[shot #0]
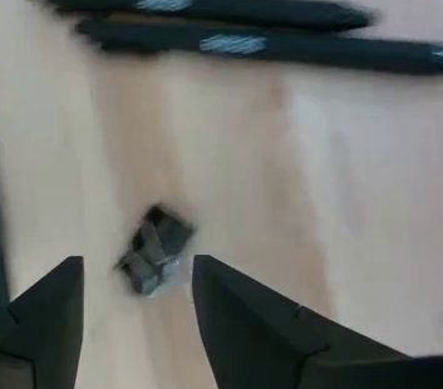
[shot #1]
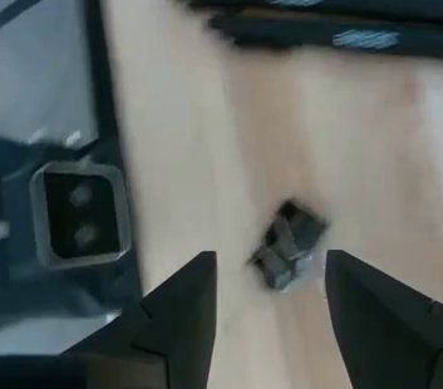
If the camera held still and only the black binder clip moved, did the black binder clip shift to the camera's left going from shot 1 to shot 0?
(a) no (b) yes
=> b
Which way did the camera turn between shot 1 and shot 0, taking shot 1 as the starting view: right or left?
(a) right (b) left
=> a
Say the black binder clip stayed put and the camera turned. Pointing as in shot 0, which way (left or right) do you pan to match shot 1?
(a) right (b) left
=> b
